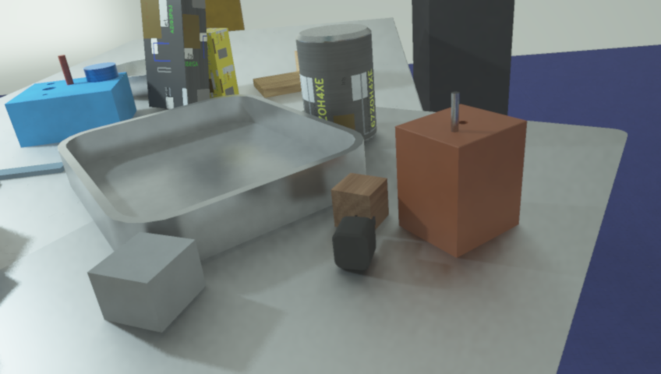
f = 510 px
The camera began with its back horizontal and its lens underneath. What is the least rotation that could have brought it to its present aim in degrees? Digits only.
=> 64
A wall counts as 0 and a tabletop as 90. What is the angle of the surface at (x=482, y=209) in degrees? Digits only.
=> 0
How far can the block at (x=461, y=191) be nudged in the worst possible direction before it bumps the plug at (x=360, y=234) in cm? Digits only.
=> 2.1
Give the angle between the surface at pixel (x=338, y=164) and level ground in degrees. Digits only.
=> 90
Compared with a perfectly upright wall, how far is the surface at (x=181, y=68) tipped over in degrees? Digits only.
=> 12
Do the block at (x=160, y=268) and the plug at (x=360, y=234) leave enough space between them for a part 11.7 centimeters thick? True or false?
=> false
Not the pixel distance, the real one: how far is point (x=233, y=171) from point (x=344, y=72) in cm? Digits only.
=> 13.7
